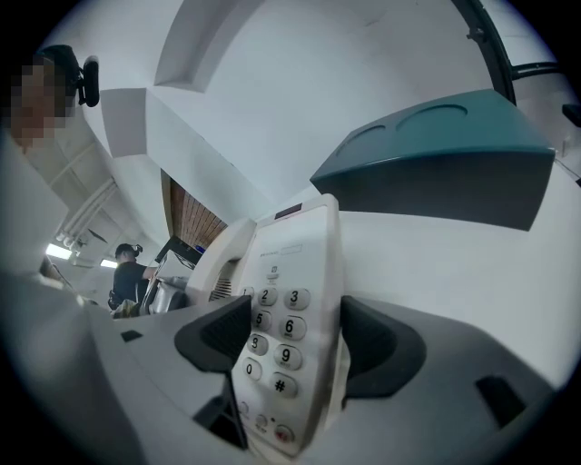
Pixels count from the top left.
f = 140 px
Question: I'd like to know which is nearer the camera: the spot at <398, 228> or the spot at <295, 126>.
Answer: spot at <398, 228>

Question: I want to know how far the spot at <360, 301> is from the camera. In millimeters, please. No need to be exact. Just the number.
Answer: 71

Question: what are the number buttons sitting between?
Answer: two dark gripper fingers

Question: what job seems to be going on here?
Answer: grabbing a white phone

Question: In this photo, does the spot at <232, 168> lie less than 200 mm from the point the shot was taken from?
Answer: Nope.

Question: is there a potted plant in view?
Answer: no, there isn't

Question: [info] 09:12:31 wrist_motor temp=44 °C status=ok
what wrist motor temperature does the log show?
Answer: 44 °C

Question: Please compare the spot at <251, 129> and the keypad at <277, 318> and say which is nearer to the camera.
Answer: keypad at <277, 318>

